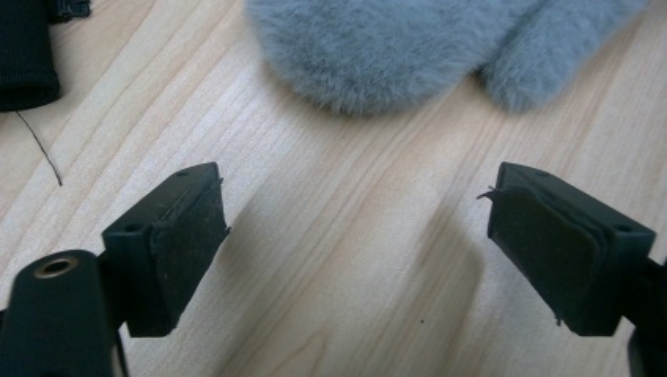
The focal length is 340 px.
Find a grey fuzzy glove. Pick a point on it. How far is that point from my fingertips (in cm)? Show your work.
Where the fingertips would meet: at (364, 194), depth ≈ 11.2 cm
Grey fuzzy glove: at (368, 55), depth ≈ 9.8 cm
Ahead = object depth − fingertip depth = 9.8 − 11.2 = -1.4 cm
Right of the fingertips ≈ 0.0 cm
Down from the fingertips ≈ -4.0 cm
Straight-line distance = √(ahead² + right² + down²) = √((-1.4)² + 0.0² + (-4.0)²) = 4.2 cm
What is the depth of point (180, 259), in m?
0.07
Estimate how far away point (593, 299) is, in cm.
6.3
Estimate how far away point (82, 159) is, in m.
0.11
